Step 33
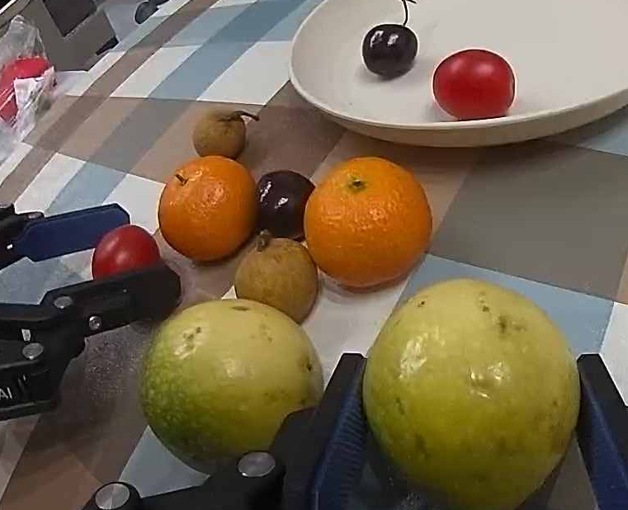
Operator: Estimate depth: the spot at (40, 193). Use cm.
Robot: About 35.6 cm.
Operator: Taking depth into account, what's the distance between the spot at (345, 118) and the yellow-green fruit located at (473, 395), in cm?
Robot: About 14.8 cm.
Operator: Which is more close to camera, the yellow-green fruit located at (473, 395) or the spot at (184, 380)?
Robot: The yellow-green fruit located at (473, 395).
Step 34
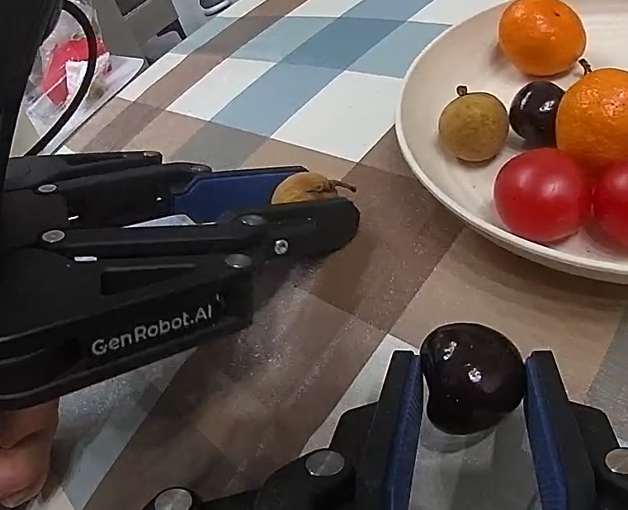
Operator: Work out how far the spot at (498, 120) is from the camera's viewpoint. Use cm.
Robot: About 19.2 cm.
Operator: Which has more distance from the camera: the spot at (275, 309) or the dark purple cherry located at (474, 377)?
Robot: The spot at (275, 309).
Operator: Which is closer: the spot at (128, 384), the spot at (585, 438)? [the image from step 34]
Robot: The spot at (585, 438).
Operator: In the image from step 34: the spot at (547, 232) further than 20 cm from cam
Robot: No.
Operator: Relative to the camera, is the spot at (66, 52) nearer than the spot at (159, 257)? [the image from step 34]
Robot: No.
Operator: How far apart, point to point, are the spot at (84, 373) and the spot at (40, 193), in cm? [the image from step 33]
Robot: About 20.3 cm.
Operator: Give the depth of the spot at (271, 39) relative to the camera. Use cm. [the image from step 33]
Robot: About 36.3 cm.
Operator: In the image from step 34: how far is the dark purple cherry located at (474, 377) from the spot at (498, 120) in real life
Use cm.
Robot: About 12.0 cm.
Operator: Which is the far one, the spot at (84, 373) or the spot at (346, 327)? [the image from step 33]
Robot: The spot at (84, 373).
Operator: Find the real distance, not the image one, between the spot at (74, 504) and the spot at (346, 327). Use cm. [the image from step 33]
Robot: About 14.0 cm.
